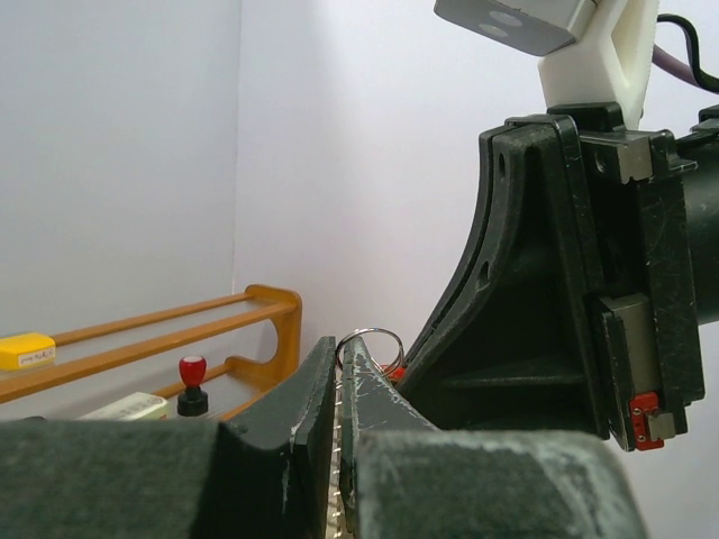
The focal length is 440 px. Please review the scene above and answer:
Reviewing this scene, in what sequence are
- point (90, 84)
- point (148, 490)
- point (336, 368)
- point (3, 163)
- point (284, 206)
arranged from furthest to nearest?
point (284, 206), point (90, 84), point (3, 163), point (336, 368), point (148, 490)

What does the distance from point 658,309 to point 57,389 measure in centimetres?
64.7

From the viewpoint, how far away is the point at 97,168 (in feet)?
1.886

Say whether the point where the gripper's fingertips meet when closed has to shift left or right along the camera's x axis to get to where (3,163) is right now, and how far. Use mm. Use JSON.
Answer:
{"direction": "left", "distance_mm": 396}

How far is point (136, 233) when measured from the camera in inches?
25.16

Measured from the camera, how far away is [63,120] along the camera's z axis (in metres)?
0.532

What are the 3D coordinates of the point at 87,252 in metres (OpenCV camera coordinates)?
(-0.371, -0.028, 0.577)

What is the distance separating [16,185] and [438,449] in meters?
0.628

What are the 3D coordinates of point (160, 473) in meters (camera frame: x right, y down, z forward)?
(-0.014, 0.014, 0.030)

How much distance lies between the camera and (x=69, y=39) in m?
0.528

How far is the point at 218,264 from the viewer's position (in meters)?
0.795

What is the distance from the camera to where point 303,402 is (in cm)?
8.6

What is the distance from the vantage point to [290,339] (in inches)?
27.39

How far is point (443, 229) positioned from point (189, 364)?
0.404 m

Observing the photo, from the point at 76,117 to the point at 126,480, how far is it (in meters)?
0.656

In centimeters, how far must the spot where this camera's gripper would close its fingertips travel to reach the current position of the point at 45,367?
36.8

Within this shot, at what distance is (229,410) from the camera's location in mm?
625

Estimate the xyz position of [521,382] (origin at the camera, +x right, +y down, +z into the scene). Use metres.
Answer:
(0.051, 0.036, 0.142)

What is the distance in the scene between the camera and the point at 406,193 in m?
0.670

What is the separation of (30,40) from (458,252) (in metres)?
0.589

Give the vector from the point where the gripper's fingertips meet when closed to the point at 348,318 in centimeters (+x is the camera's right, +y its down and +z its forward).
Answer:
(-1.9, 5.0, 58.6)

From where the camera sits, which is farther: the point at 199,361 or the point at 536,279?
the point at 199,361

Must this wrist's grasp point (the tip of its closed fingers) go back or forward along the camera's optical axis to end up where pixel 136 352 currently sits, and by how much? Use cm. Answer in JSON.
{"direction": "forward", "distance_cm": 29.0}

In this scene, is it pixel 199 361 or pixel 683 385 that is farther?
pixel 199 361

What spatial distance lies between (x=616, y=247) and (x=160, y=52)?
714 millimetres

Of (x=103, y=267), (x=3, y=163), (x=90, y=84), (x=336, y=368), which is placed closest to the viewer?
(x=336, y=368)

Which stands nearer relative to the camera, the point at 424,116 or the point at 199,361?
the point at 199,361
